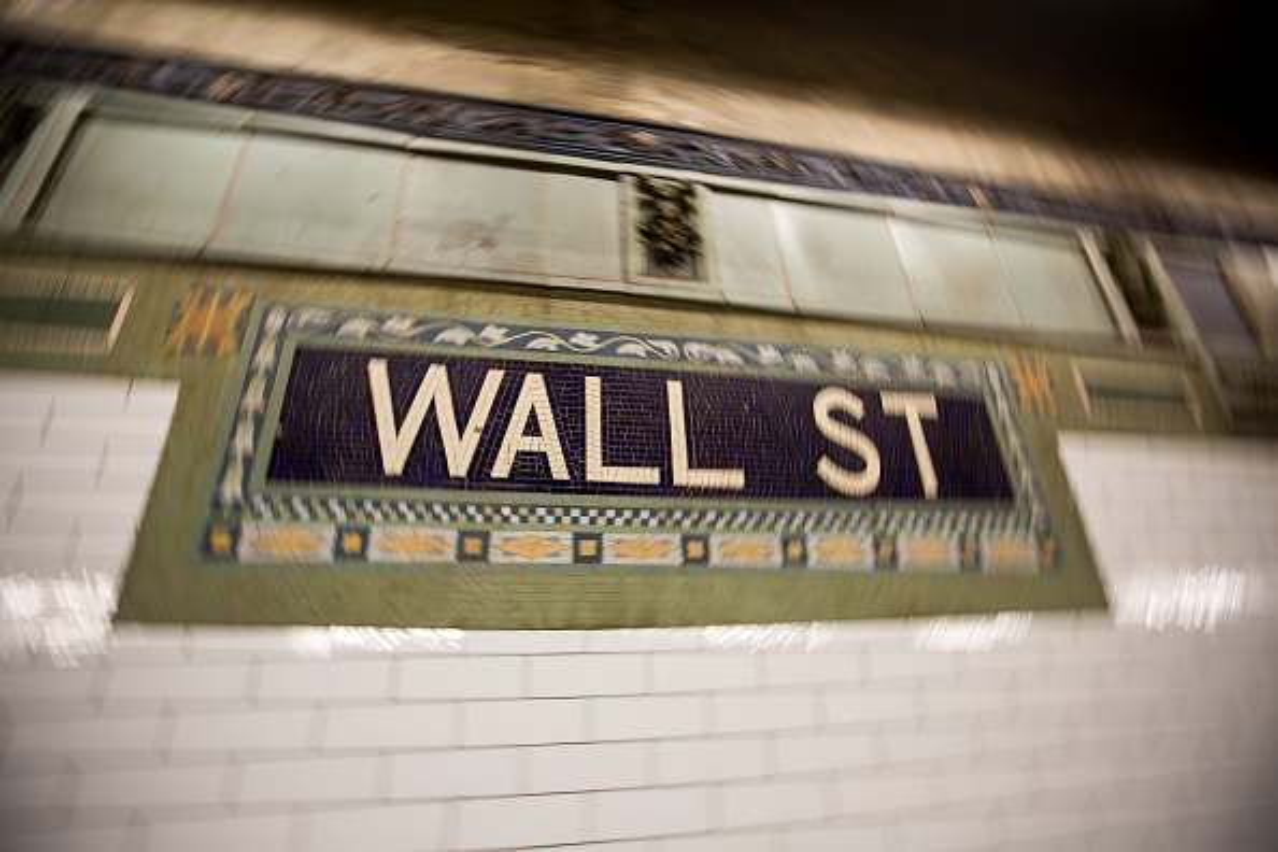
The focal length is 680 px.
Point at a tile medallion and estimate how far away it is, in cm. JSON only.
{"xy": [614, 455], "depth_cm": 96.1}
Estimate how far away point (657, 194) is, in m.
1.237
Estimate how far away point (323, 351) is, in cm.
96.6
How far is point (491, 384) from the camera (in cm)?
97.5
